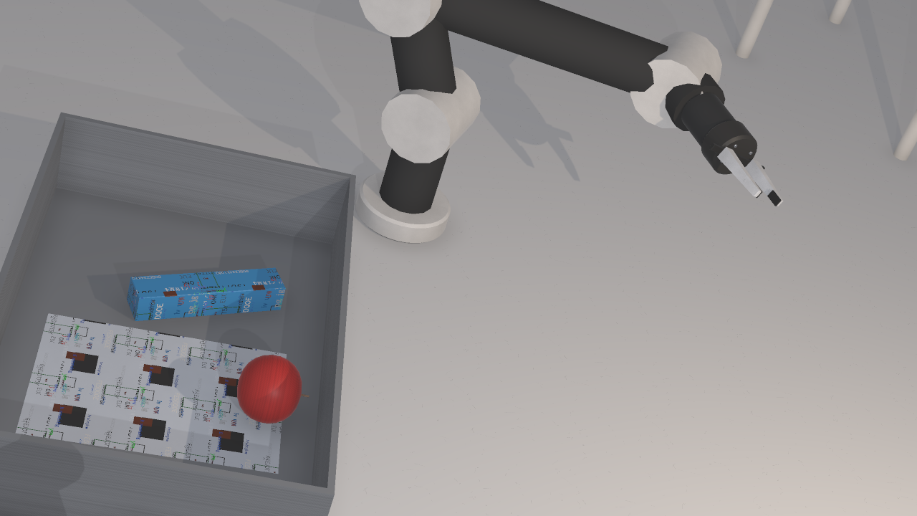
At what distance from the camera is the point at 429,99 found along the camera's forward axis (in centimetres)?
200.0

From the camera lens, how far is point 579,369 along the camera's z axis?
6.592ft

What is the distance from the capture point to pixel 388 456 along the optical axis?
1.777 m

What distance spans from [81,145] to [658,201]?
3.094 feet

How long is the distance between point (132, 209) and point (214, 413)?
0.399 m

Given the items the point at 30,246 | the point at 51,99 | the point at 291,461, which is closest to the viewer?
the point at 291,461

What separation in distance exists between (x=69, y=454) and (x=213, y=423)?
26.5 centimetres

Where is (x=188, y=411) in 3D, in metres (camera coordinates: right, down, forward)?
(-0.319, 0.182, 1.743)

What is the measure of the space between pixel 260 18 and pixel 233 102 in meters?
0.286

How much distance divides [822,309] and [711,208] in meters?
0.265

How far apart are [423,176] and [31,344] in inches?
23.97

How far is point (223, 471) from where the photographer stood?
1.523 m

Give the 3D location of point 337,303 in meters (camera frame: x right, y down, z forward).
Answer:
(-0.150, 0.056, 1.828)

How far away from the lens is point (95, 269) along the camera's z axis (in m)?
1.900

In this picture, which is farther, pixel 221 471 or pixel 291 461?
pixel 291 461

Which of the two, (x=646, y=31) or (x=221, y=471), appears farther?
(x=646, y=31)

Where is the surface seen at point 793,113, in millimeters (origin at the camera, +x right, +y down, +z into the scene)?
(636, -274, 2796)

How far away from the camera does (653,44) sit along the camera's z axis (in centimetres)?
207.2

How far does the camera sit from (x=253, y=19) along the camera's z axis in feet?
8.289

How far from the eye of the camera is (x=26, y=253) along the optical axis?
1823 millimetres

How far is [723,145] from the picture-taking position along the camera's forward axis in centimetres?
197.7

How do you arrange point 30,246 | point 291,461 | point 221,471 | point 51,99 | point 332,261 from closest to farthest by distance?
1. point 221,471
2. point 291,461
3. point 30,246
4. point 332,261
5. point 51,99
